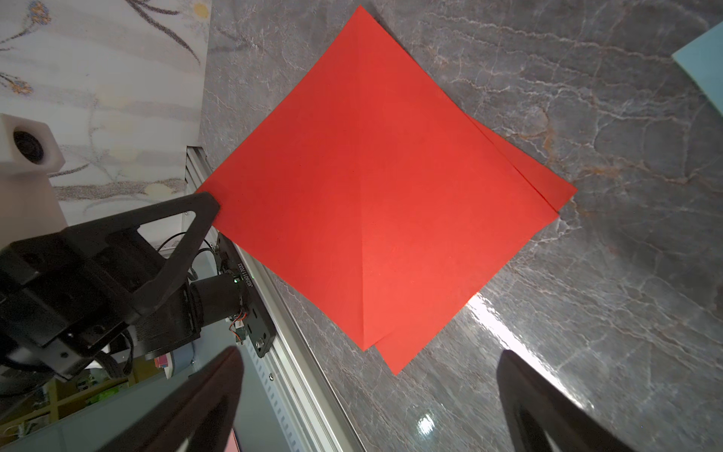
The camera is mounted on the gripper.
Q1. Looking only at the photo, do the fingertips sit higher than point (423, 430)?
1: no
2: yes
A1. 2

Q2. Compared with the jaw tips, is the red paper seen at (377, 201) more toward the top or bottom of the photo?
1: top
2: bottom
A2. 1

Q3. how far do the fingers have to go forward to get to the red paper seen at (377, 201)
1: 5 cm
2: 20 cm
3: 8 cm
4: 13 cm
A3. 4

